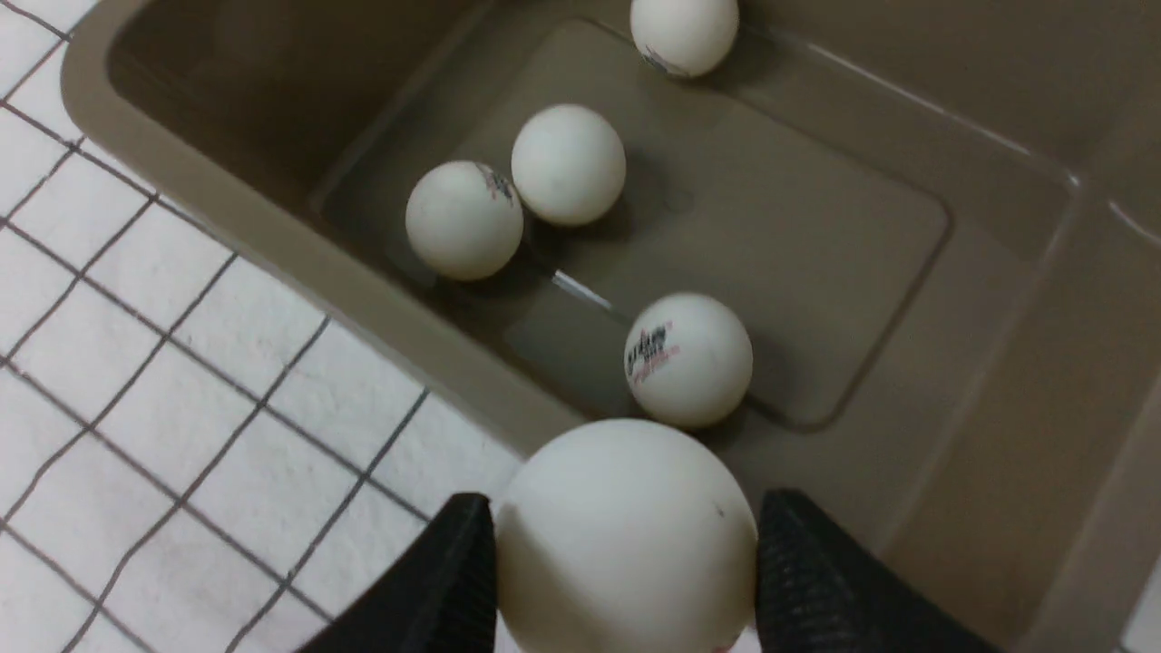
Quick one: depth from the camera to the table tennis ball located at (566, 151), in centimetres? 27.4
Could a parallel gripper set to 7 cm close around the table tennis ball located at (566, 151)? yes
